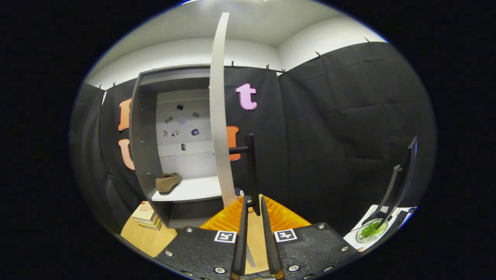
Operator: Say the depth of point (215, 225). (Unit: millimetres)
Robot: 80
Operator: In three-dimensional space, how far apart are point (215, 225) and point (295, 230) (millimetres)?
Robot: 62
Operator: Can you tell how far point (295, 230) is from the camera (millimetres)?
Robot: 63
